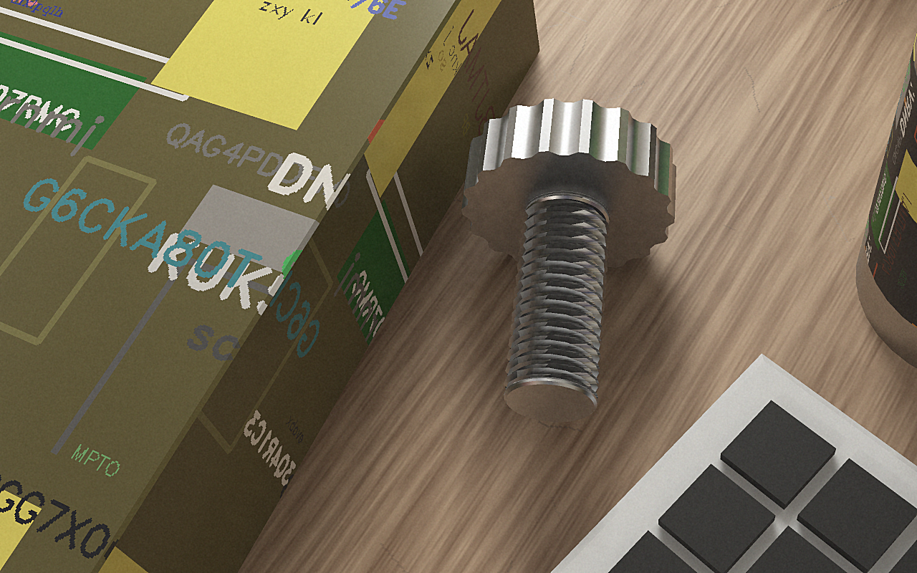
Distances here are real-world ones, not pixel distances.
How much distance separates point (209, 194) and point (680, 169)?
119 millimetres

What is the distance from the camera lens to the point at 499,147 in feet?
0.821

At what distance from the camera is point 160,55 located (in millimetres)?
267

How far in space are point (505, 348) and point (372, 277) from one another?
0.117ft

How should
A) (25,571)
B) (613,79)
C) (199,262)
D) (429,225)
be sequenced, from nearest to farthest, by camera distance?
(25,571) → (199,262) → (429,225) → (613,79)

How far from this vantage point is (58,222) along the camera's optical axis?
0.245m

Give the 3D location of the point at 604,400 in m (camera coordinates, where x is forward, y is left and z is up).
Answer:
(0.261, -0.033, -0.026)

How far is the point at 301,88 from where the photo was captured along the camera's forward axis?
0.255 metres

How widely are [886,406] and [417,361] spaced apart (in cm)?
10.6

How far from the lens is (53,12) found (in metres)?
0.280

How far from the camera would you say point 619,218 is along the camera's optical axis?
259 millimetres

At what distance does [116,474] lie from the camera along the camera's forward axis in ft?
0.695

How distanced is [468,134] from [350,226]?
5.6cm

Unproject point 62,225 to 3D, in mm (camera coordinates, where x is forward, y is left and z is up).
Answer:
(245, 84, 13)

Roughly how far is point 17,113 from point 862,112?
0.674 feet

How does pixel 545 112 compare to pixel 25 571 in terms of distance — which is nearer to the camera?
pixel 25 571

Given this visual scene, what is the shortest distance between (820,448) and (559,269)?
0.209ft

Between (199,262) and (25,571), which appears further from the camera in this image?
(199,262)

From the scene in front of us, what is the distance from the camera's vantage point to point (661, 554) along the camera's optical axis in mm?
224

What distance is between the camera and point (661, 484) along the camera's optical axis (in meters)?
0.235

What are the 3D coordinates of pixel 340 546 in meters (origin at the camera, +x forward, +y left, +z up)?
(0.253, 0.026, -0.057)

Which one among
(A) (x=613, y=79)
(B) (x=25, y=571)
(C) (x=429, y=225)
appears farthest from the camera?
(A) (x=613, y=79)
